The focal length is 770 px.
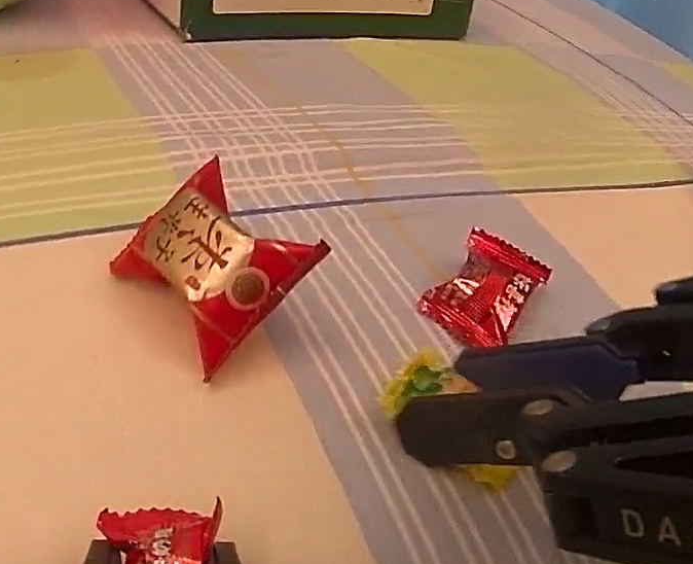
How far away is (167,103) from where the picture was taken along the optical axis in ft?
1.148

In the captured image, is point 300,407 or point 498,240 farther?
point 498,240

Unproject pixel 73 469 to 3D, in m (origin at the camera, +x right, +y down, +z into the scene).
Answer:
(-0.069, 0.048, 0.183)

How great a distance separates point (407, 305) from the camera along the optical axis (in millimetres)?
267

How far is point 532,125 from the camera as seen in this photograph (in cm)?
41.7

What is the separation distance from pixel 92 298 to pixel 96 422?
52mm

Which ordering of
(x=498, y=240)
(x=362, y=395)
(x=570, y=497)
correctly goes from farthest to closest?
(x=498, y=240)
(x=362, y=395)
(x=570, y=497)

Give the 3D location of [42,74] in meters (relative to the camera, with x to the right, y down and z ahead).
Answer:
(-0.148, -0.108, 0.358)

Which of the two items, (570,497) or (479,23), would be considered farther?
(479,23)

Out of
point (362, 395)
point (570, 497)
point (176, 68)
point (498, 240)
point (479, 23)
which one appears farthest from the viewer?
point (479, 23)

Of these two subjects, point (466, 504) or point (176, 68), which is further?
point (176, 68)

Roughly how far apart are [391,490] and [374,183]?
0.519ft

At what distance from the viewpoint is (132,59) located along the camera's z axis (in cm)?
38.8

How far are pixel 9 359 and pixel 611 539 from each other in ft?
0.550

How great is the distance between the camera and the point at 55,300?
0.231m

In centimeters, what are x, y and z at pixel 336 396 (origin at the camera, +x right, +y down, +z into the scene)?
(-0.3, 3.3, 22.5)

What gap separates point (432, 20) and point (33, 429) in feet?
1.290

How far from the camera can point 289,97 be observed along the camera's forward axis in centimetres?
37.8

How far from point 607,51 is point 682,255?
0.301 m

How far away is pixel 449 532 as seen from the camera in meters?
0.194

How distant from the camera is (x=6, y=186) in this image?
27.5 cm

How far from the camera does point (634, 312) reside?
7.80 inches
